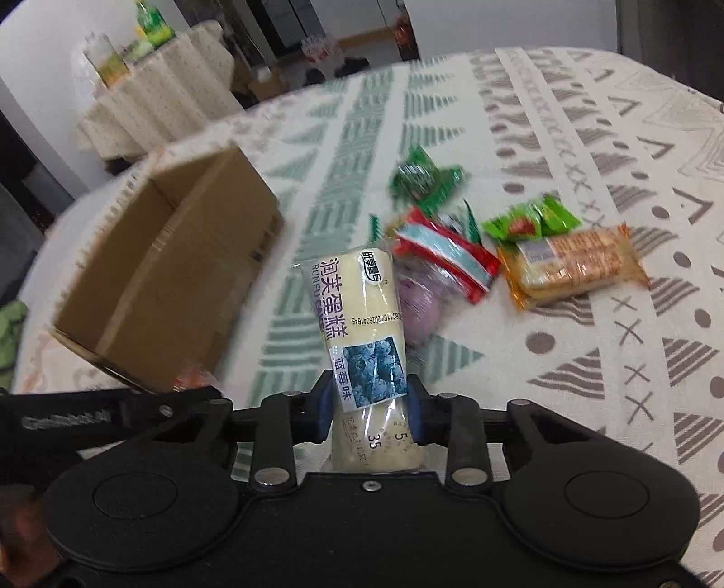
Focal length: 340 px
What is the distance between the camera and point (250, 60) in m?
2.461
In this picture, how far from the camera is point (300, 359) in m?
0.223
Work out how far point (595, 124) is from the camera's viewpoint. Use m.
0.257
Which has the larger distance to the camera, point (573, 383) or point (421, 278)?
point (421, 278)
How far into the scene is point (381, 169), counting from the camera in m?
0.318
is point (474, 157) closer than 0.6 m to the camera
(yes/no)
Yes
